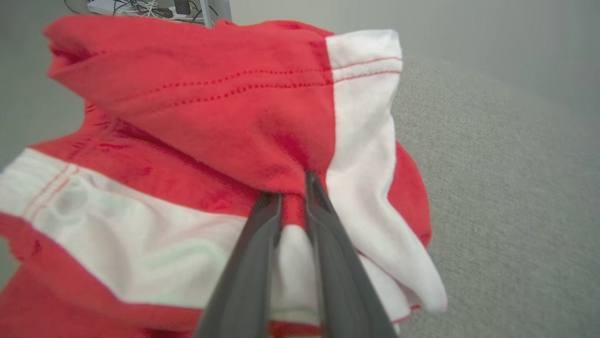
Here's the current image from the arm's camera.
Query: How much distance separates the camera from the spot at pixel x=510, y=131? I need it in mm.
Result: approx. 211mm
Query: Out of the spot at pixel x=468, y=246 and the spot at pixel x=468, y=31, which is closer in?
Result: the spot at pixel x=468, y=246
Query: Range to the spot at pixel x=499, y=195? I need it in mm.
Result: approx. 164mm
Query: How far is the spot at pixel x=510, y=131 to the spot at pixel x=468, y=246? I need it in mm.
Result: approx. 143mm
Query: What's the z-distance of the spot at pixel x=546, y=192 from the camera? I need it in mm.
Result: approx. 167mm
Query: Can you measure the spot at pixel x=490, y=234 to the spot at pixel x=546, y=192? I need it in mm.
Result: approx. 72mm
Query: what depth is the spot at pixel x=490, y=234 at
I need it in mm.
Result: approx. 147mm
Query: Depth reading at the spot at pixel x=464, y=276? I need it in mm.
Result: approx. 132mm
